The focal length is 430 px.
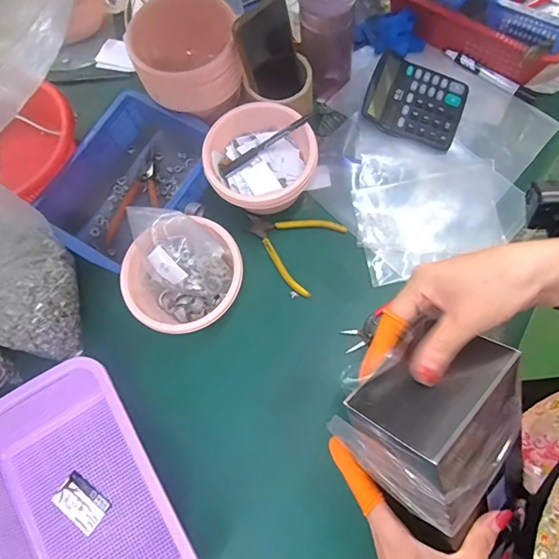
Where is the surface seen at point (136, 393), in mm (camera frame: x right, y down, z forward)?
(-189, 151, 574)

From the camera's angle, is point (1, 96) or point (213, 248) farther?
point (213, 248)

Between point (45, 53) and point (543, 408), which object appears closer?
point (45, 53)

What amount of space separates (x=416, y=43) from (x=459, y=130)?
6.50 inches

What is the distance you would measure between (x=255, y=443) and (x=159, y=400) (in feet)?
0.472

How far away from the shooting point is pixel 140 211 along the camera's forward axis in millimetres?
531

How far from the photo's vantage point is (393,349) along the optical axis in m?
0.302

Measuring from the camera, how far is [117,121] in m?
0.663

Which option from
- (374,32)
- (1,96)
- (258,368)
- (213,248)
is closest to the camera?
(1,96)

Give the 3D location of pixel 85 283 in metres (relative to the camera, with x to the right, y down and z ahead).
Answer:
(-0.285, 0.005, 0.636)

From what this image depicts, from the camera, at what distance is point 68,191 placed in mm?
639

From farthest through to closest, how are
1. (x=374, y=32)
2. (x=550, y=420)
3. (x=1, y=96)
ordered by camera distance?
1. (x=374, y=32)
2. (x=550, y=420)
3. (x=1, y=96)

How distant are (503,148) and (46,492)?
0.804m

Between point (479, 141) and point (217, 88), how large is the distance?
0.406 m

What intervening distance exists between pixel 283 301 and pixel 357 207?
179 mm

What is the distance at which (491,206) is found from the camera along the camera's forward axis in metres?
0.625

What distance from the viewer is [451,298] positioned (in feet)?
0.944

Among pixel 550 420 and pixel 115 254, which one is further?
pixel 115 254

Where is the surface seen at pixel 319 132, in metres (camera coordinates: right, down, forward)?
(0.063, -0.232, 0.668)

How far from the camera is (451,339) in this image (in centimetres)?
27.8

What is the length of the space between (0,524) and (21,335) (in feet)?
0.741

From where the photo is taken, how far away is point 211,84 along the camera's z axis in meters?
0.579

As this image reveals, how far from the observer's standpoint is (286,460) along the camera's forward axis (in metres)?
0.588
